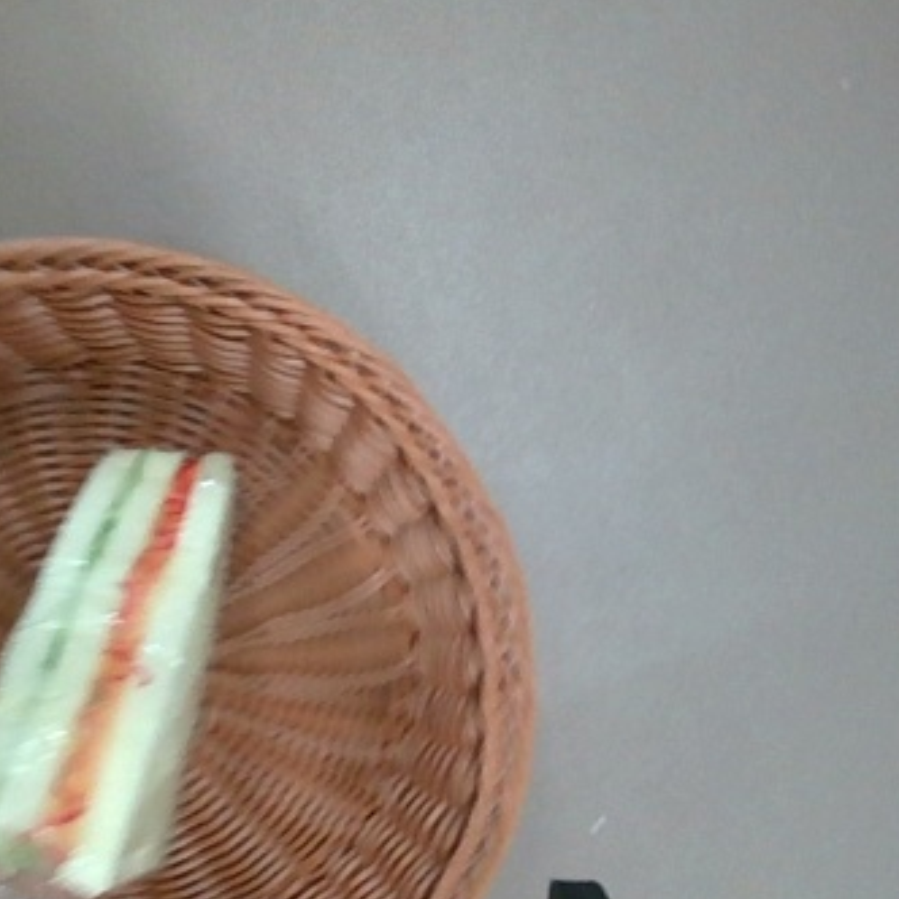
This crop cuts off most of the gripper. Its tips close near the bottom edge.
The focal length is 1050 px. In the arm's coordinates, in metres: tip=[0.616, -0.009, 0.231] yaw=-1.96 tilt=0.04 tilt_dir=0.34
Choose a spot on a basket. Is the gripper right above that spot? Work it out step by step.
Basket: at (345, 710)
Going straight down, the gripper lands at: (301, 620)
Offset right in the picture: about 0.015 m
Offset up in the picture: about -0.034 m
Picture right, in the arm's axes = (cos(yaw), sin(yaw)) = (cos(-1.96), sin(-1.96)) = (-0.379, -0.925)
Picture up, in the arm's axes = (-sin(yaw), cos(yaw)) = (0.925, -0.379)
Move = offset right * picture right + offset up * picture up = 0.015 * (-0.379, -0.925) + (-0.034) * (0.925, -0.379) = (-0.037, -0.001) m
Goal = tip + move = (0.616, -0.009) + (-0.037, -0.001) = (0.579, -0.010) m
Distance to move = sqrt((-0.037)^2 + (-0.001)^2) = 0.037 m
Lined up (within 0.02 m)? 0.037 >= 0.02, so no
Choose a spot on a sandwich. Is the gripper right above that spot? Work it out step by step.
Sandwich: at (93, 686)
Going straight down, the gripper lands at: (301, 620)
Offset right in the picture: about -0.056 m
Offset up in the picture: about -0.001 m
Picture right, in the arm's axes = (cos(yaw), sin(yaw)) = (cos(-1.96), sin(-1.96)) = (-0.379, -0.925)
Picture up, in the arm's axes = (-sin(yaw), cos(yaw)) = (0.925, -0.379)
Move = offset right * picture right + offset up * picture up = -0.056 * (-0.379, -0.925) + (-0.001) * (0.925, -0.379) = (0.020, 0.052) m
Goal = tip + move = (0.616, -0.009) + (0.020, 0.052) = (0.636, 0.043) m
Distance to move = sqrt(0.020^2 + 0.052^2) = 0.056 m
Lined up (within 0.02 m)? 0.056 >= 0.02, so no
